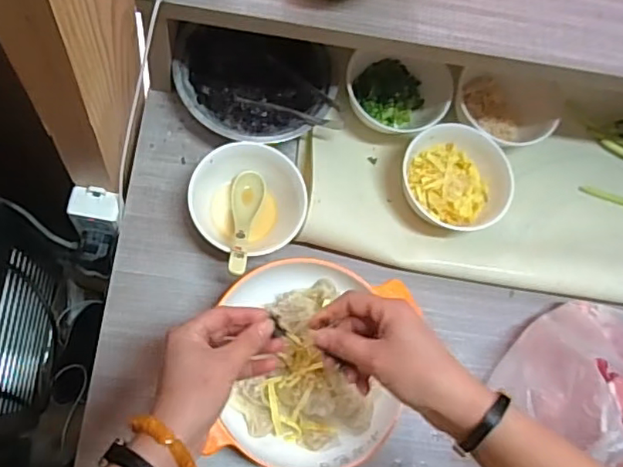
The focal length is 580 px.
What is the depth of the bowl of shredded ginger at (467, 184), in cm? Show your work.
Opposite edges: (401, 177), (513, 177)
True span ≈ 12.8 cm
Span in the image = 513 − 401 = 112 px
Distance from the camera = focal length × true span ÷ span in the image = 580 × 12.8 ÷ 112 = 66.3 cm
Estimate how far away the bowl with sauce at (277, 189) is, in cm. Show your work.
Opposite edges: (186, 200), (308, 200)
True span ≈ 13.1 cm
Span in the image = 308 − 186 = 122 px
Distance from the camera = focal length × true span ÷ span in the image = 580 × 13.1 ÷ 122 = 62.3 cm
